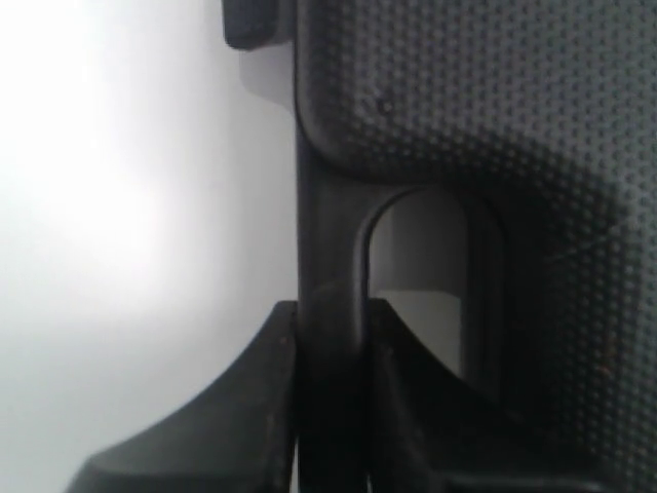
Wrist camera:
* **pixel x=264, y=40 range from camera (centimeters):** 10
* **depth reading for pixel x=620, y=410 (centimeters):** 8
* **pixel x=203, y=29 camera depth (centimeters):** 13
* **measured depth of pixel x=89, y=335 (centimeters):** 14
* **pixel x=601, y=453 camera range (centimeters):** 8
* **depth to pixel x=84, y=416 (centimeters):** 14
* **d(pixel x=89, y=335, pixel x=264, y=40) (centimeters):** 9
